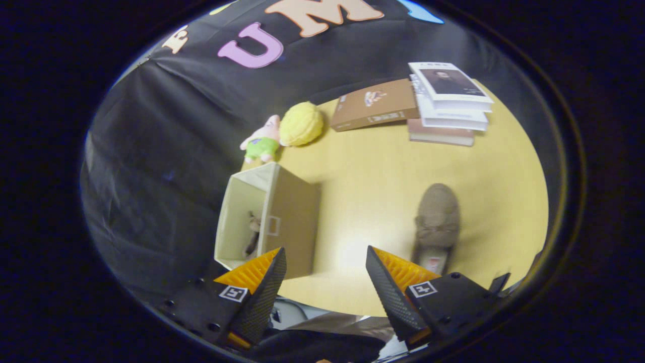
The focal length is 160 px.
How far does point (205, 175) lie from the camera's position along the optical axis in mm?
732

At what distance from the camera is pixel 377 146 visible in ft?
1.346

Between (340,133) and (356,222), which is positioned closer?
(356,222)

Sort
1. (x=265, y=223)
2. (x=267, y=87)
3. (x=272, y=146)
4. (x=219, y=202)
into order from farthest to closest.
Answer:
1. (x=219, y=202)
2. (x=267, y=87)
3. (x=272, y=146)
4. (x=265, y=223)

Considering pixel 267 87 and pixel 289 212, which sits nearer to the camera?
pixel 289 212

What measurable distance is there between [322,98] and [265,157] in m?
0.498

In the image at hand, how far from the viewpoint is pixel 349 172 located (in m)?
0.423

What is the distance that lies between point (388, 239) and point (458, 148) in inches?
11.78

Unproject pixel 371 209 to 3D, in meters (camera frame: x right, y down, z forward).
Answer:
(0.099, 0.056, 0.353)

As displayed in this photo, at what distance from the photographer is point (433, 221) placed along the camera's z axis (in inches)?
8.49

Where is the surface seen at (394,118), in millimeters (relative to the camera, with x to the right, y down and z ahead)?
(175, -204, 362)

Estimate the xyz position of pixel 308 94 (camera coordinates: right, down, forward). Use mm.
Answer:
(-94, -567, 742)

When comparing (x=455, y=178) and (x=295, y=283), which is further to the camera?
(x=295, y=283)

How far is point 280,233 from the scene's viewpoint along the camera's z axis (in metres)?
0.299

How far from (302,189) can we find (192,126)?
0.850 metres

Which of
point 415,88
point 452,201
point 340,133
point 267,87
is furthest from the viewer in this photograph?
point 267,87

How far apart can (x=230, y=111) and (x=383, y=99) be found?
0.918 m

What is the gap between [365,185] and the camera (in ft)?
1.261

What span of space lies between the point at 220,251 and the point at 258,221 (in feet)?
0.509

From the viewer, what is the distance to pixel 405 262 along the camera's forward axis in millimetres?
102

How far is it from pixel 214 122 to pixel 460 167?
1145 millimetres

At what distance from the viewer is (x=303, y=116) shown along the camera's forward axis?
48.4 centimetres

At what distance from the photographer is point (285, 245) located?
1.000ft
